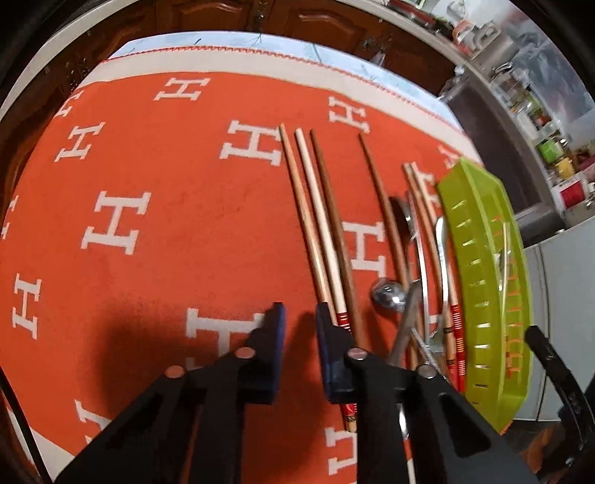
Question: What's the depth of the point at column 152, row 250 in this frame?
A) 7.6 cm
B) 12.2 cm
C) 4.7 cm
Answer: B) 12.2 cm

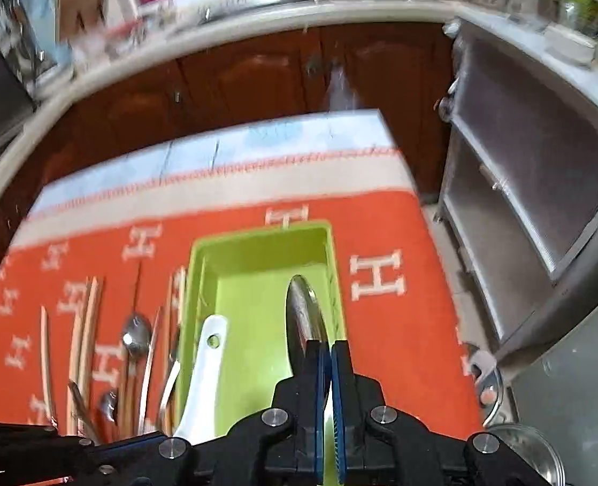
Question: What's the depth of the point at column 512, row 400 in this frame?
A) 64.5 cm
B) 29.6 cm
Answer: A) 64.5 cm

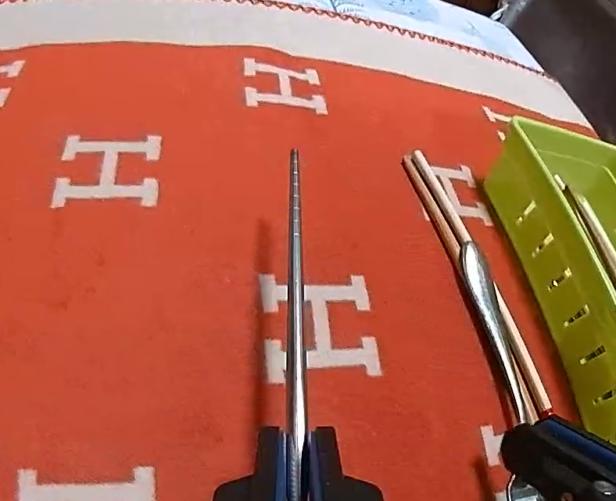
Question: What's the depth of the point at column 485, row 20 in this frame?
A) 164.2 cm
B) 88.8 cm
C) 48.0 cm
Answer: C) 48.0 cm

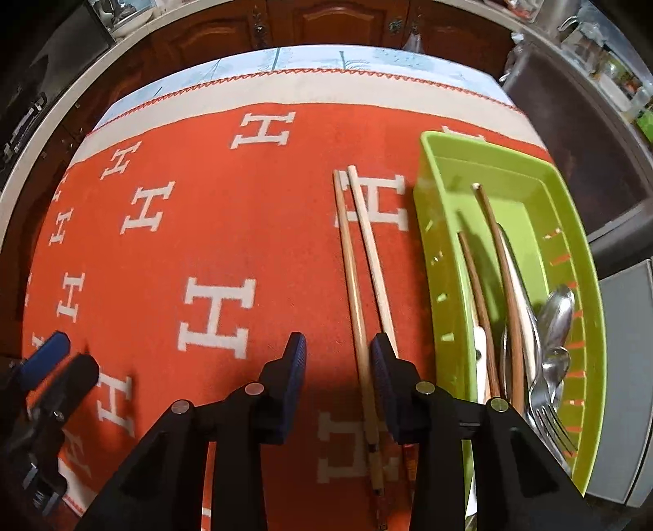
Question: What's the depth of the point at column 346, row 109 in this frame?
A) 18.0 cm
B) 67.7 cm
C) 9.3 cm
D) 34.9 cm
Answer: A) 18.0 cm

